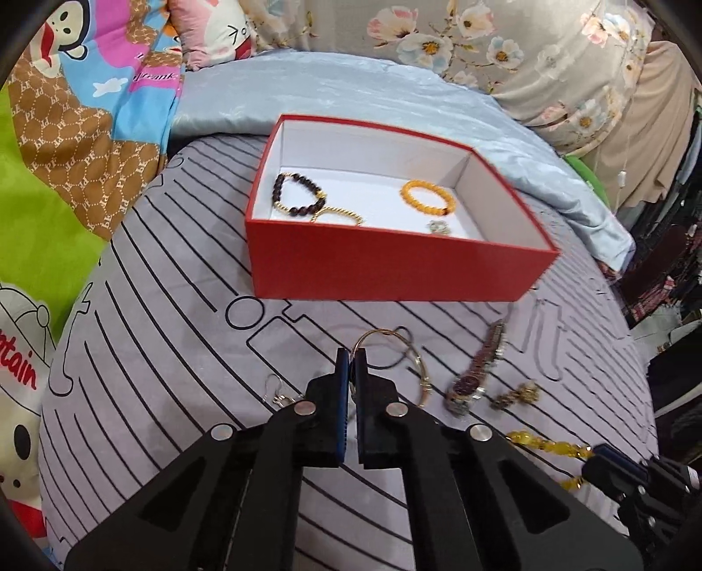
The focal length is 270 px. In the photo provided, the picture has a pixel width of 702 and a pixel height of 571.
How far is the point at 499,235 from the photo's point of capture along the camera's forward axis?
0.244 m

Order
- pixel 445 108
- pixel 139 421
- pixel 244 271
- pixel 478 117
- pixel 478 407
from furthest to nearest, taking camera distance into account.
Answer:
pixel 478 117 > pixel 445 108 > pixel 244 271 > pixel 478 407 > pixel 139 421

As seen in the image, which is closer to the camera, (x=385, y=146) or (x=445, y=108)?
(x=385, y=146)

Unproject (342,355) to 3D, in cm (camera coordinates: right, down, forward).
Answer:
(-0.3, 3.0, 11.2)

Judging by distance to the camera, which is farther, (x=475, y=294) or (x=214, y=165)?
(x=214, y=165)

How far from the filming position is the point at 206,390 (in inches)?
5.02

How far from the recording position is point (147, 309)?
0.144 m

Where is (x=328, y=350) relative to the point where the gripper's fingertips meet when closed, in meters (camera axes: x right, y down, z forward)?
(-0.014, 0.005, 0.030)

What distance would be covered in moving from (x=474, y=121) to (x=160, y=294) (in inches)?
28.66

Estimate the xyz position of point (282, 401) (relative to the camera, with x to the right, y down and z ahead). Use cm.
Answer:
(-3.8, 6.4, 13.6)

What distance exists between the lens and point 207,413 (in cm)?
12.1

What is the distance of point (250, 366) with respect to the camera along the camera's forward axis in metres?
0.143

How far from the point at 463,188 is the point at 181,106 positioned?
0.432 metres

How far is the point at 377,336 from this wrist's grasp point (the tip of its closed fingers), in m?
0.047

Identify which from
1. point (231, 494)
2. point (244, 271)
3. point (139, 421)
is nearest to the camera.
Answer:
point (231, 494)

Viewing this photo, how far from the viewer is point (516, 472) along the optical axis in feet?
0.156

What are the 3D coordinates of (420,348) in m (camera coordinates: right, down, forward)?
(0.046, 0.043, 0.174)

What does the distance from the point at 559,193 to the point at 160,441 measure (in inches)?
25.92

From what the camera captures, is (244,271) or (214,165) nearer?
(244,271)

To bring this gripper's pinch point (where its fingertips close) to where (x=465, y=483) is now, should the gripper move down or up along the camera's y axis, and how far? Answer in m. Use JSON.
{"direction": "down", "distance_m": 0.020}

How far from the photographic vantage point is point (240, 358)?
144 millimetres

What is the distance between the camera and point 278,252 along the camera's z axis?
140mm

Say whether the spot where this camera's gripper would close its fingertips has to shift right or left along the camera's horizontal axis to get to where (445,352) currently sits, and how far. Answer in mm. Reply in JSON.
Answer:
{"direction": "right", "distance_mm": 65}

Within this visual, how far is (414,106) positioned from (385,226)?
39.8cm

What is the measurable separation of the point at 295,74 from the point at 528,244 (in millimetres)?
605

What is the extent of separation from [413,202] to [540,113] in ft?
3.827

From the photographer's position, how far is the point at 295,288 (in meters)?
0.167
